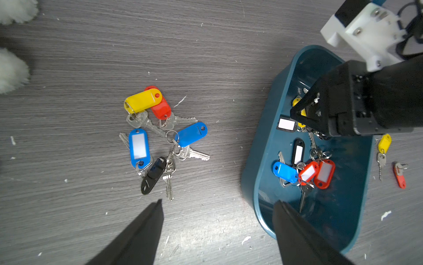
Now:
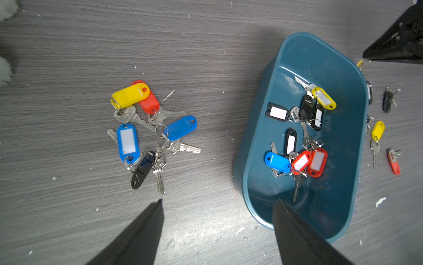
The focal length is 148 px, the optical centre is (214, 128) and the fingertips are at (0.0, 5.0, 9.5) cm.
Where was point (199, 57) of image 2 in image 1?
[211, 65]
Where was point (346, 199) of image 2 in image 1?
[353, 211]
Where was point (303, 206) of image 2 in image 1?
[308, 217]
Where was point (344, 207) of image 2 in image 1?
[351, 219]
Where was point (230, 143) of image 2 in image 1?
[238, 151]
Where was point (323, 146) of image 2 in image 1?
[331, 157]
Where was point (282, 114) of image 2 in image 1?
[290, 125]
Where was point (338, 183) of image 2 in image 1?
[345, 196]
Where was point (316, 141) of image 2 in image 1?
[323, 152]
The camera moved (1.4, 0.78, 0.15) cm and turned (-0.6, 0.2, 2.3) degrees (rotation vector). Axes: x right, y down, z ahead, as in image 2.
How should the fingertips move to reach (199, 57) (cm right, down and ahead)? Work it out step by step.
Match in image 1: (211, 65)
Lens distortion: small
Corrected for the turn = (211, 65) rotated by (0.6, -0.2, -2.3) degrees = (208, 63)
Shift in x = 208 - 199 = 9 px, too small to triangulate
Depth by eye: about 23.2 cm
Right of the camera: about -2.4 cm
Down from the camera: about -10.3 cm
Offset = (right, down, depth) - fingertips = (-2.4, -10.3, 23.2) - (0.0, 5.0, 9.5) = (-2.4, -15.3, 13.7) cm
Would closing now pinch that exact spot? no
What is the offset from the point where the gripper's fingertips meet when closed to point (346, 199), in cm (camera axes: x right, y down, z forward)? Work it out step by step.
Match in image 1: (353, 211)
Lens distortion: small
Corrected for the turn = (353, 211) rotated by (0.6, -0.2, -2.3) degrees = (354, 203)
Shift in x = 354 - 346 = 8 px, too small to triangulate
Depth by eye: about 19.8 cm
Right of the camera: about 17.7 cm
Down from the camera: about 8.9 cm
Offset = (right, down, depth) - fingertips = (17.7, 8.9, 19.8) - (0.0, 5.0, 9.5) = (17.7, 3.9, 10.3) cm
Would closing now pinch that exact spot? no
